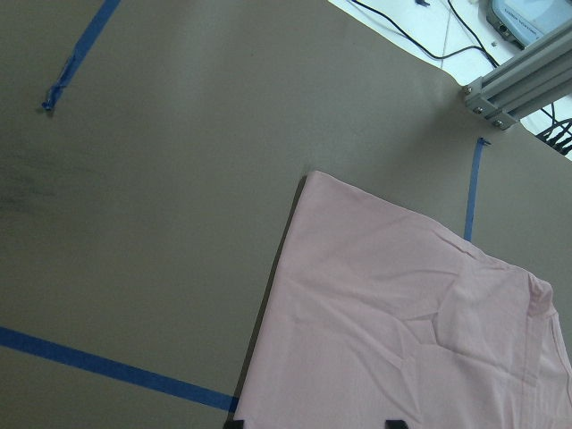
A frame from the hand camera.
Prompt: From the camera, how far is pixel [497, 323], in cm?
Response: 42cm

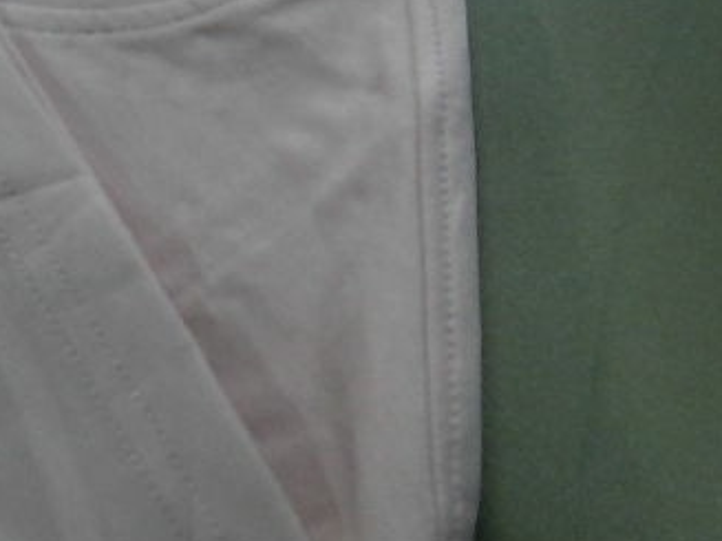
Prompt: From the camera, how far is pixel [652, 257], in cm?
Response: 19cm

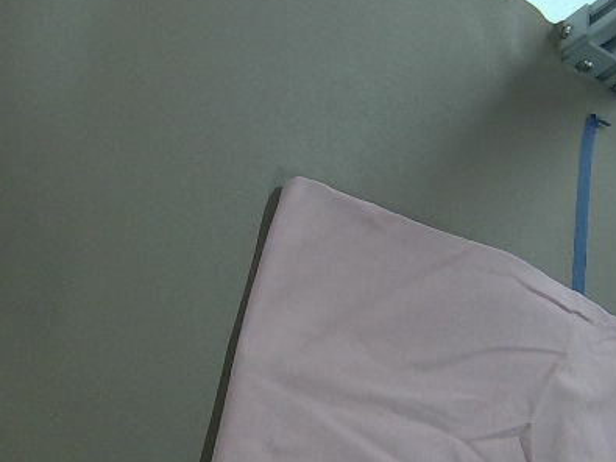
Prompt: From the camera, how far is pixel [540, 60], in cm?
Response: 49cm

